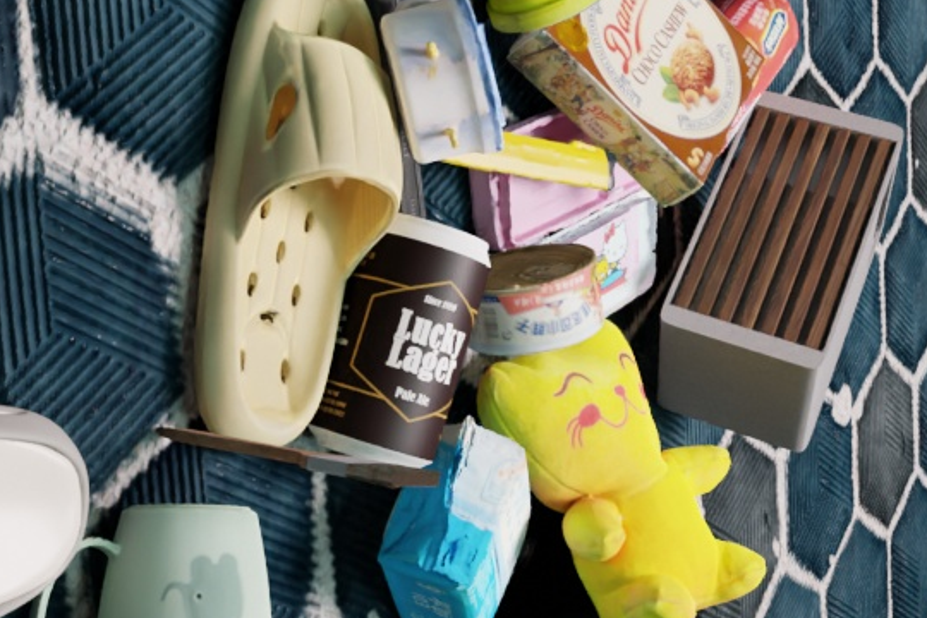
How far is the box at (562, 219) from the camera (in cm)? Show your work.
Opposite edges: (470, 173), (619, 312)
Actual span across the view ≈ 13.5 cm
Span in the image = √((619 − 470)² + (312 − 173)²) = 204 px
Focal length ≈ 1580 px
Depth = focal length × actual span ÷ span in the image = 1580 × 13.5 ÷ 204 = 104.6 cm
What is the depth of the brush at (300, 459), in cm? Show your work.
Opposite edges: (166, 438), (439, 477)
Actual span across the view ≈ 12.7 cm
Span in the image = √((439 − 166)² + (477 − 438)²) = 276 px
Depth = focal length × actual span ÷ span in the image = 1580 × 12.7 ÷ 276 = 72.7 cm
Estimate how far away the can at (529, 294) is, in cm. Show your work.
Opposite edges: (477, 315), (606, 314)
Actual span across the view ≈ 7.5 cm
Span in the image = √((606 − 477)² + (315 − 314)²) = 129 px
Depth = focal length × actual span ÷ span in the image = 1580 × 7.5 ÷ 129 = 91.9 cm
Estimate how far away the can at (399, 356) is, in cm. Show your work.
Opposite edges: (433, 220), (369, 458)
Actual span across the view ≈ 13.3 cm
Span in the image = √((433 − 369)² + (458 − 220)²) = 246 px
Depth = focal length × actual span ÷ span in the image = 1580 × 13.3 ÷ 246 = 85.4 cm
